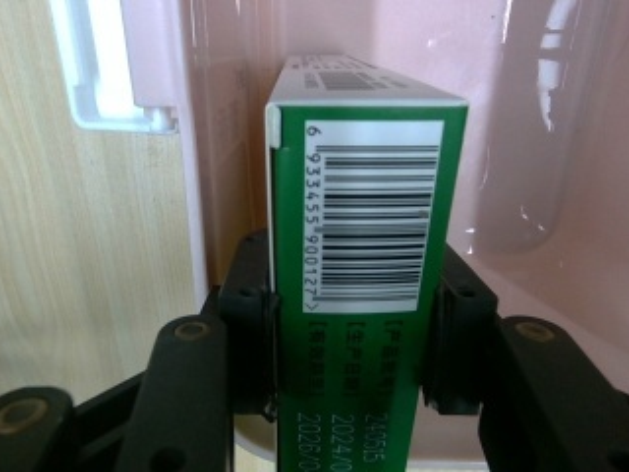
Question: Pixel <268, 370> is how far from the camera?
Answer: Roughly 8.0 centimeters.

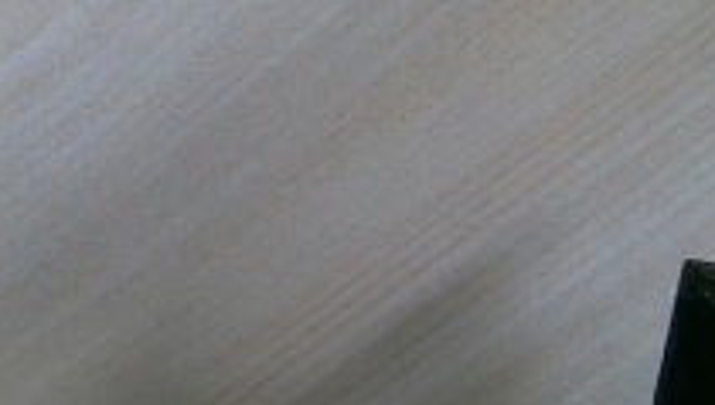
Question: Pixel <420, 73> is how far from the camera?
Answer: Roughly 13.2 centimeters.

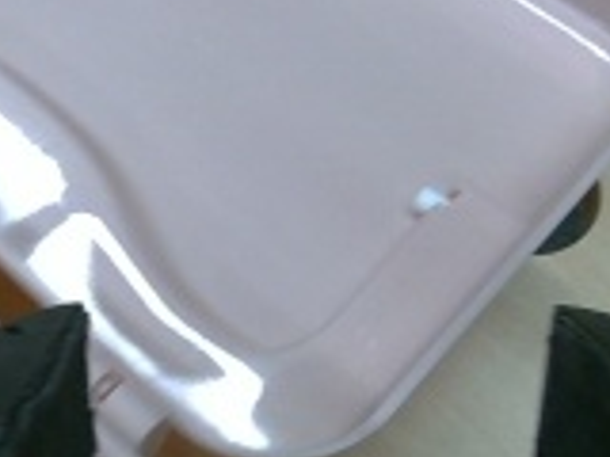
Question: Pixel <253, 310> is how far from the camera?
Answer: Roughly 17.2 centimeters.

